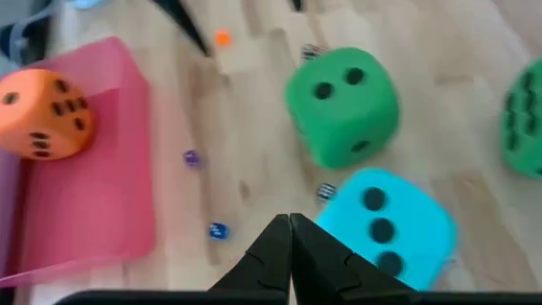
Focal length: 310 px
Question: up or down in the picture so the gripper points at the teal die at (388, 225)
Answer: Down.

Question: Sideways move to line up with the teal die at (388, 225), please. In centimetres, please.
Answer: 7.2 centimetres right.

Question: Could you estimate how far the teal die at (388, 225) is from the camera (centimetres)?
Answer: ~20.0 centimetres.

